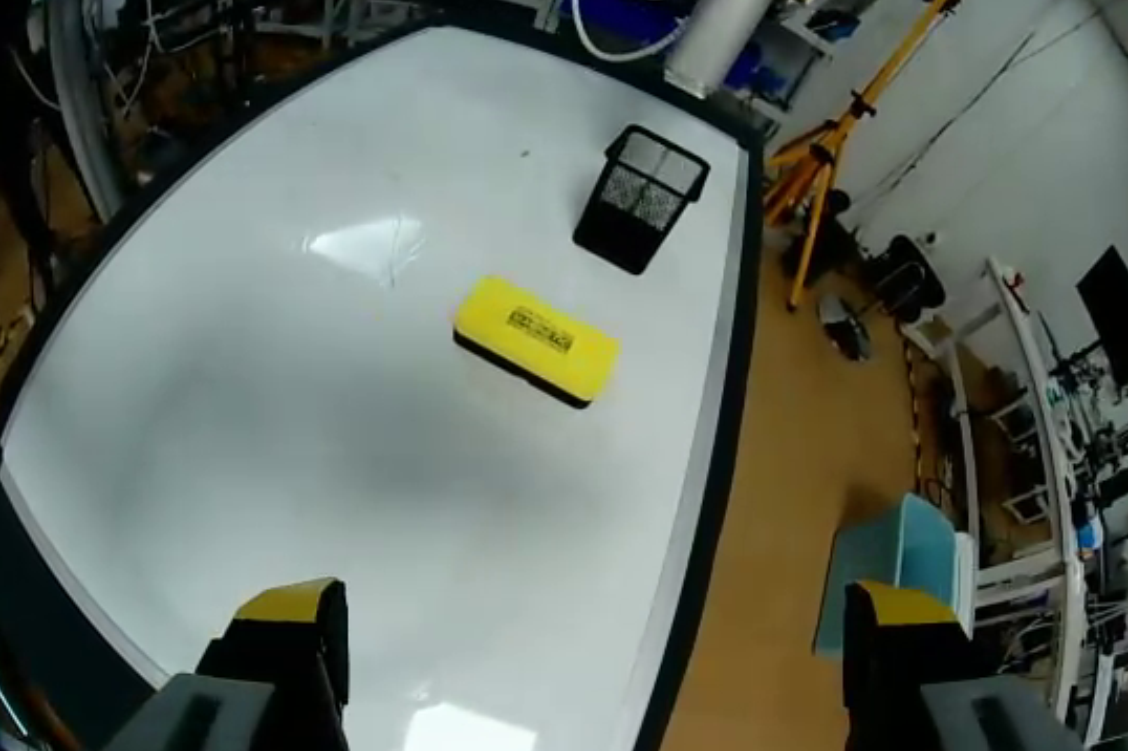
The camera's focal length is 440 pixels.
Q1. From end to end, how long is the yellow eraser at [508, 326] (millimetres)? Digits only.
A1. 113

